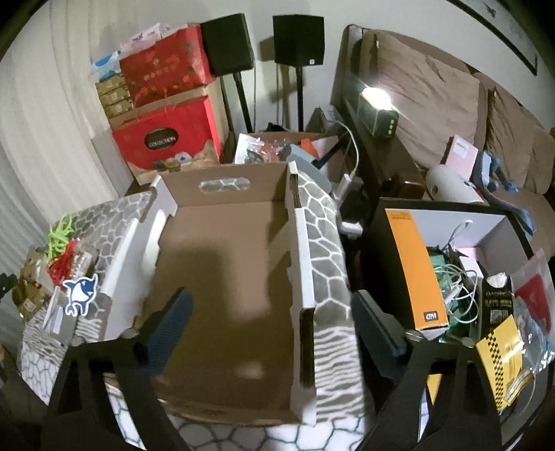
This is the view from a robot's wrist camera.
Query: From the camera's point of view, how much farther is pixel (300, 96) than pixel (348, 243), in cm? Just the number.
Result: 30
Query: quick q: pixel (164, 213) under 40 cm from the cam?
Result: Yep
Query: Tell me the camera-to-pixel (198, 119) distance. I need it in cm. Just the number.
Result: 53
